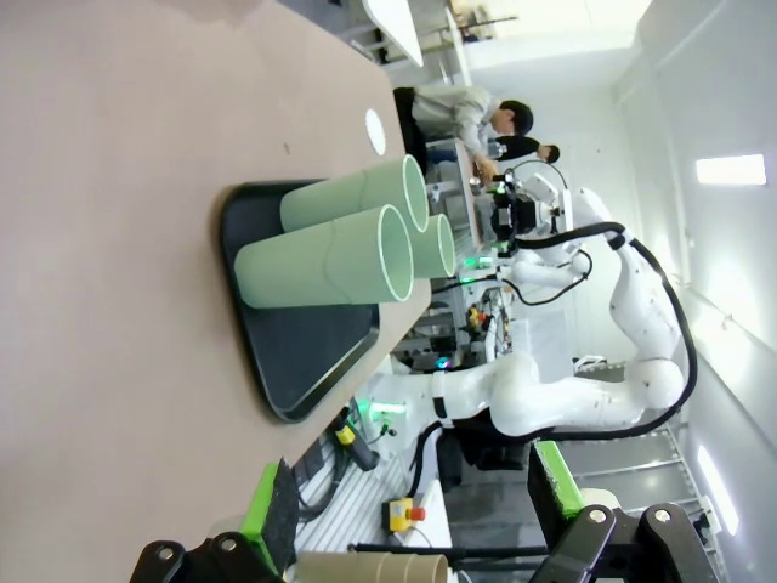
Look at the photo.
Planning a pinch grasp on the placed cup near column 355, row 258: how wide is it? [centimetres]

Around 7.0 centimetres

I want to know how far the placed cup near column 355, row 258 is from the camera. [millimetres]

Around 354 millimetres

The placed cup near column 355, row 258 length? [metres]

Around 0.172 metres

